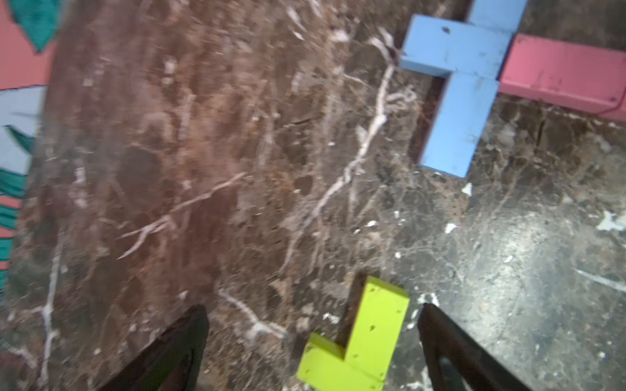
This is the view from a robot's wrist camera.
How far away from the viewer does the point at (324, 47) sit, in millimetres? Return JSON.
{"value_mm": 184}
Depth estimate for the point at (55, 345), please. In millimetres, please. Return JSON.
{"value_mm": 282}
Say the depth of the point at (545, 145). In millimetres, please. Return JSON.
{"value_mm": 152}
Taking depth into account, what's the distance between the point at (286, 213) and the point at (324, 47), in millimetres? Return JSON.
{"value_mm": 132}
